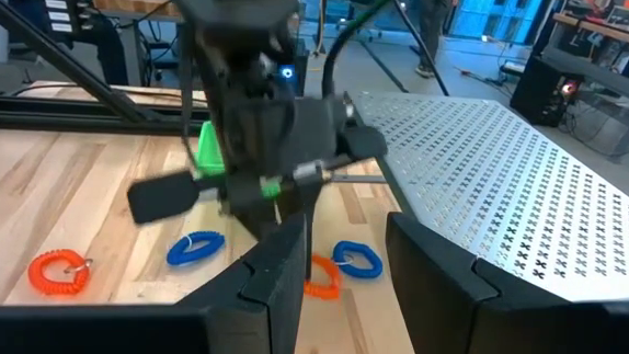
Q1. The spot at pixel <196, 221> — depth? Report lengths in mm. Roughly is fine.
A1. 415

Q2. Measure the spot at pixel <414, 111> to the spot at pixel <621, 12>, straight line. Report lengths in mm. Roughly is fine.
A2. 3681

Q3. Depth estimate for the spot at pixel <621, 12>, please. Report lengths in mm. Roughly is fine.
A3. 2875

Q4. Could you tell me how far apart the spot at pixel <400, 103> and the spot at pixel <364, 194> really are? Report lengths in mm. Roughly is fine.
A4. 138

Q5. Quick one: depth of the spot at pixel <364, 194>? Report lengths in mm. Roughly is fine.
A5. 502

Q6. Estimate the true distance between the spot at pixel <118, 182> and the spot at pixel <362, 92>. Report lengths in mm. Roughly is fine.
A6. 328

